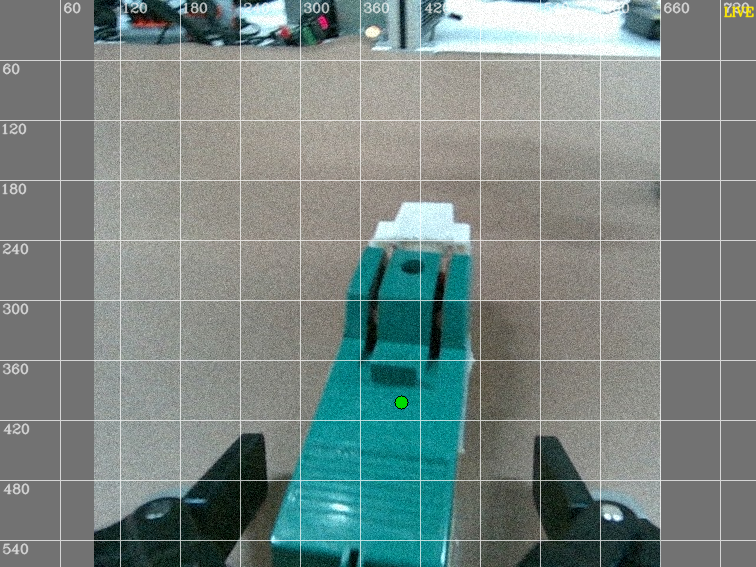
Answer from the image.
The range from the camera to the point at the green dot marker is 0.138 meters.
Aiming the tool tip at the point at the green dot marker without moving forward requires 0.002 meters to the right and 0.030 meters up.
